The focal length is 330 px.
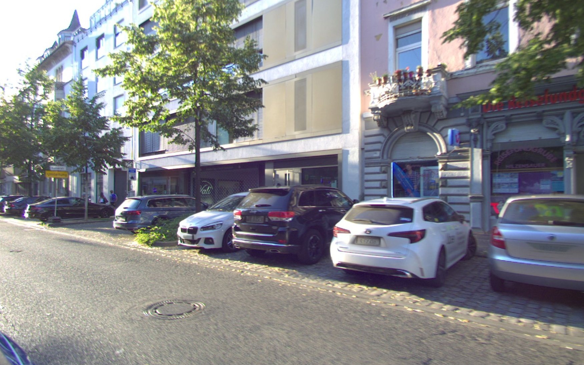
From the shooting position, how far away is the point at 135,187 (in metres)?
24.2

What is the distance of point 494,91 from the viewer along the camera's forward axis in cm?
655

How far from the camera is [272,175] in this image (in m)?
16.0

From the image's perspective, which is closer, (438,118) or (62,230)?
(438,118)

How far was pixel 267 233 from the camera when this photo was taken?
6.99 m

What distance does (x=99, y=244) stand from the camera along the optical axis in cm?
1039

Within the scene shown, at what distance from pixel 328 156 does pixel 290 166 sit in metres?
2.05

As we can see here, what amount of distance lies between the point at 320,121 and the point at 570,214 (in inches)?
407

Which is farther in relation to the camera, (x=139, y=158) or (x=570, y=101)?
(x=139, y=158)

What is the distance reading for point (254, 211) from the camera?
7068 millimetres

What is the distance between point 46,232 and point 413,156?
52.2ft

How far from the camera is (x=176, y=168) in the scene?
20771mm

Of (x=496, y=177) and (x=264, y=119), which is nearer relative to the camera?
(x=496, y=177)

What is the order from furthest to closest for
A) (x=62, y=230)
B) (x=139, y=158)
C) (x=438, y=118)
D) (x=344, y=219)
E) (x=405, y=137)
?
(x=139, y=158), (x=62, y=230), (x=405, y=137), (x=438, y=118), (x=344, y=219)

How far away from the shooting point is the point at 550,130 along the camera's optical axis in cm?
989

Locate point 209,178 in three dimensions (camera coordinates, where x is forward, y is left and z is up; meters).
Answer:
(23.23, 5.84, 0.27)

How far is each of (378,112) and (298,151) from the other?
413 cm

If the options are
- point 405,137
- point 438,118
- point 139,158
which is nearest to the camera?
point 438,118

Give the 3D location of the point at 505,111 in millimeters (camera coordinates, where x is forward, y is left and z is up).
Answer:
(10315, -6409, 2076)

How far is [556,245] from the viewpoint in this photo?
180 inches

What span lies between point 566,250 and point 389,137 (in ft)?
27.2

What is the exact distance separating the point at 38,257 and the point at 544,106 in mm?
14061

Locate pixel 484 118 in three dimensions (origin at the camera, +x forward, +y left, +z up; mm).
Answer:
(10512, -5896, 1898)
